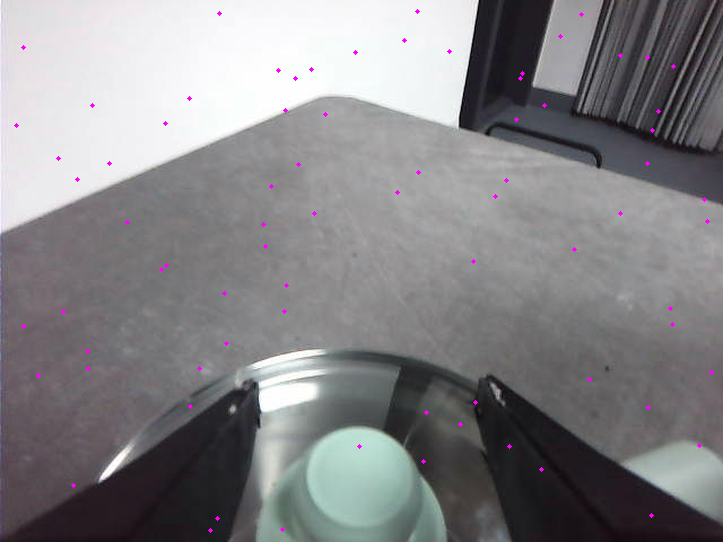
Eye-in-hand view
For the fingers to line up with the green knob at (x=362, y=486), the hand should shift 0.003 meters left.
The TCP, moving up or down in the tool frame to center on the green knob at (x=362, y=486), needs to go 0.018 meters down.
